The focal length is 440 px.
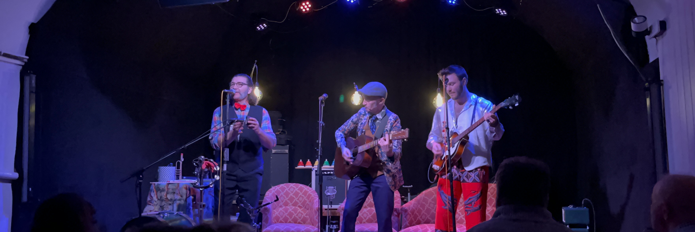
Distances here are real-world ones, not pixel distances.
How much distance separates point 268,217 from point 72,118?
2373 mm

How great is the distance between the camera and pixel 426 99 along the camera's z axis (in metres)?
8.22

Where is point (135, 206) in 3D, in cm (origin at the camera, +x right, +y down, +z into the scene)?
(-281, 120, 582)

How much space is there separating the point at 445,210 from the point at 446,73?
1.17 meters

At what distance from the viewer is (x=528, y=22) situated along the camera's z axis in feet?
21.5

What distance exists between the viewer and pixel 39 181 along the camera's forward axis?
4.25 metres

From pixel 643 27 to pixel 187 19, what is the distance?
562cm

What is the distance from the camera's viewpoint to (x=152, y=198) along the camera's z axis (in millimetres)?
5809

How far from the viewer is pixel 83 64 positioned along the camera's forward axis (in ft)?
15.9

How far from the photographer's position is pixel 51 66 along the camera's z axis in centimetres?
441

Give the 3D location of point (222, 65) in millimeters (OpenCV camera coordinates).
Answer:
(-2220, -893, 7816)

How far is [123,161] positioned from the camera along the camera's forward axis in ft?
18.2

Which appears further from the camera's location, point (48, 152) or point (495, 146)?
point (495, 146)

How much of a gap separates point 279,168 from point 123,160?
11.3 feet

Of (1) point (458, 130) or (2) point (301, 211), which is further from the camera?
(2) point (301, 211)

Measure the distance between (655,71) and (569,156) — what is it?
2.53m

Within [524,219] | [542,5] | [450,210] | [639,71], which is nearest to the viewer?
[524,219]

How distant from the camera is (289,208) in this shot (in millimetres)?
5855

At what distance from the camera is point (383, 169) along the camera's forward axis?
4.15 m

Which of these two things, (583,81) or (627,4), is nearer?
(627,4)

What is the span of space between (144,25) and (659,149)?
5.87m

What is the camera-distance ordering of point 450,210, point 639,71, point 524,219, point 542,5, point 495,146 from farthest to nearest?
1. point 495,146
2. point 542,5
3. point 639,71
4. point 450,210
5. point 524,219

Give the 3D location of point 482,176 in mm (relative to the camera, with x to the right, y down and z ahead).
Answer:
(1074, 485, 3514)
